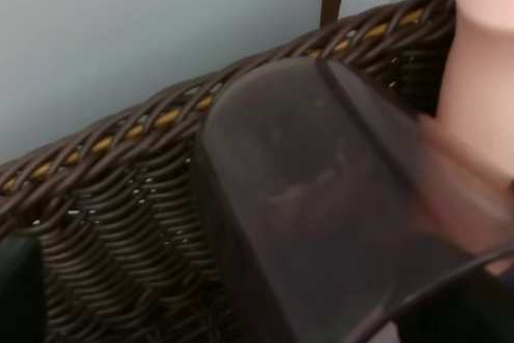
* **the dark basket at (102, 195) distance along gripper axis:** 2.4 in
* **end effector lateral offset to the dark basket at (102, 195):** 1.3 in left
